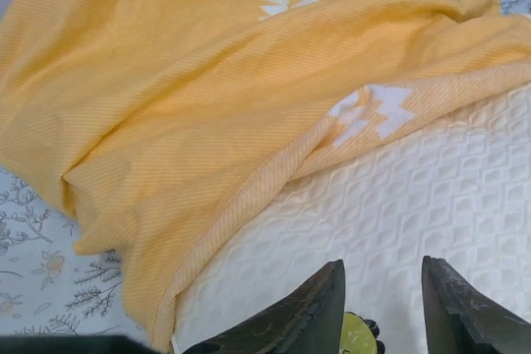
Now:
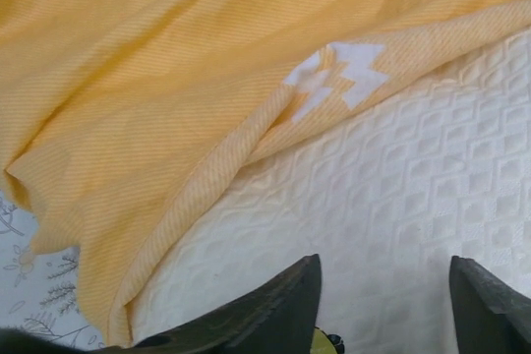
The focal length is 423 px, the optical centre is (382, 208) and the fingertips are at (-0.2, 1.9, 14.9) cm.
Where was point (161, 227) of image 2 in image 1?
[216, 227]
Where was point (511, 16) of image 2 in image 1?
[514, 74]
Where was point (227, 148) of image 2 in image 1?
[277, 165]
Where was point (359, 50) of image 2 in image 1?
[391, 92]
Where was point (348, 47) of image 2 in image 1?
[382, 89]
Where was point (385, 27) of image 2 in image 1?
[410, 76]
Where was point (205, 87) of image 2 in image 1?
[252, 115]
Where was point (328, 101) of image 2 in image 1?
[364, 131]
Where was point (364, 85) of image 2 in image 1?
[394, 120]
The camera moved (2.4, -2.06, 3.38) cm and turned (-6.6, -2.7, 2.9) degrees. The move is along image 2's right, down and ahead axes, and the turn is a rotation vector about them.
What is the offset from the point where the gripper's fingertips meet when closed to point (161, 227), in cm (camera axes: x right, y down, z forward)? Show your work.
Match in image 1: (216, 227)
Lens distortion: small
Without the rotation = (216, 227) rotated by (6.6, 2.7, -2.9) degrees = (238, 186)
Parallax in x = 238 - 161 = 77 px
Pixels from centre = 238 - 382 = -144 px
Depth = (focal length · move right - pixels from centre · move ahead) / parallax = (423 · 2.4 - (-144) · 3.38) / 77 = (1015.2 - (-486.72)) / 77 = 1501.92 / 77 = 19.5 cm
Right of the camera = (x - centre x) · depth / focal length = (161 - 382) · 19.5 / 423 = -10.2 cm
Down from the camera = (y - centre y) · depth / focal length = (227 - 208) · 19.5 / 423 = 0.9 cm
From the fingertips = (right, down, depth) - fingertips = (-10.2, 0.9, 19.5) - (-0.2, 1.9, 14.9) = (-10.0, -1.0, 4.6) cm
Would closing now pinch that exact spot? no
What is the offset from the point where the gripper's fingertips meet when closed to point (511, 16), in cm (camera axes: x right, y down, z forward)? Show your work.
Match in image 1: (514, 74)
Lens distortion: small
Without the rotation = (514, 74) rotated by (6.6, 2.7, -2.9) degrees = (534, 8)
Parallax in x = 534 - 511 = 23 px
Pixels from centre = 534 - 382 = 152 px
Depth = (focal length · move right - pixels from centre · move ahead) / parallax = (423 · 2.4 - 152 · 3.38) / 23 = (1015.2 - 513.76) / 23 = 501.44 / 23 = 21.8 cm
Right of the camera = (x - centre x) · depth / focal length = (511 - 382) · 21.8 / 423 = 6.6 cm
Down from the camera = (y - centre y) · depth / focal length = (16 - 208) · 21.8 / 423 = -9.9 cm
From the fingertips = (right, down, depth) - fingertips = (6.6, -9.9, 21.8) - (-0.2, 1.9, 14.9) = (6.8, -11.8, 6.9) cm
Would closing now pinch that exact spot? no
